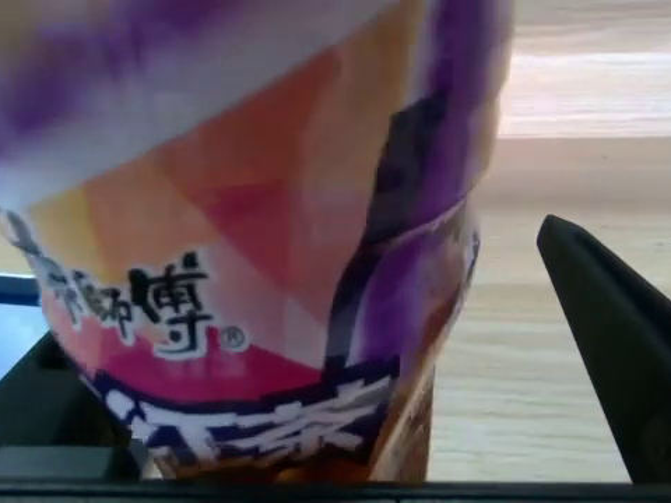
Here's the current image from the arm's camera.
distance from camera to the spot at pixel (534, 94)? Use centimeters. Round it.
Approximately 41 cm
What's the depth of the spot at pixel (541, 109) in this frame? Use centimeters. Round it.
Approximately 42 cm
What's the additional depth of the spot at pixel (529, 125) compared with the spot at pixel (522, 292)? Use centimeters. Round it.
Approximately 17 cm
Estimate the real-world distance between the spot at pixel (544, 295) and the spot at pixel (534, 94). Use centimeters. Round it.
Approximately 23 cm
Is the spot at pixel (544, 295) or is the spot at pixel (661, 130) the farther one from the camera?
The spot at pixel (661, 130)
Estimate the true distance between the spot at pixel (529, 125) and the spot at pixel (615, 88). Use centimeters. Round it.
Approximately 7 cm
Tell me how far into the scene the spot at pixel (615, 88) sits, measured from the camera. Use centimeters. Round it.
Approximately 40 cm
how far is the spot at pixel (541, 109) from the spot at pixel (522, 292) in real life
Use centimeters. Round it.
Approximately 24 cm
